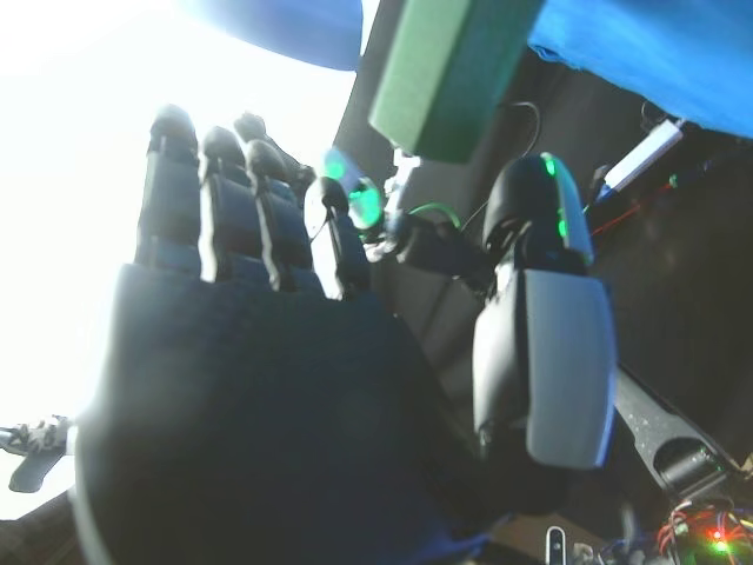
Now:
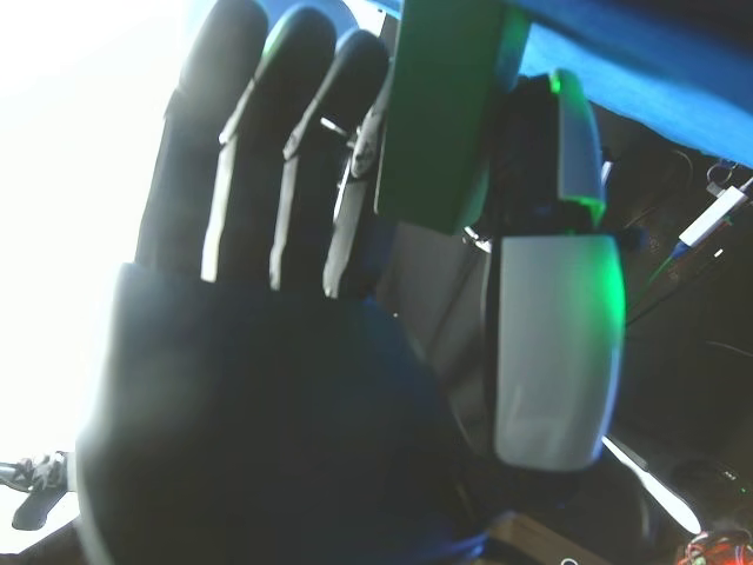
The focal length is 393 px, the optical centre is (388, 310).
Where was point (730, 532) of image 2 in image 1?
[713, 500]
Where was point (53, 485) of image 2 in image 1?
[49, 447]
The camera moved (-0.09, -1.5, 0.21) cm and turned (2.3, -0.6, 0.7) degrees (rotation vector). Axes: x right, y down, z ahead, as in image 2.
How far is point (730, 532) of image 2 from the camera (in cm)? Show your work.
Match in image 1: (713, 500)
Lens distortion: too large to triangulate
Depth by eye ≈ 35.9 cm
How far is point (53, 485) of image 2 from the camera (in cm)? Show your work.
Match in image 1: (49, 447)
Lens distortion: too large to triangulate
Depth by eye ≈ 34.0 cm
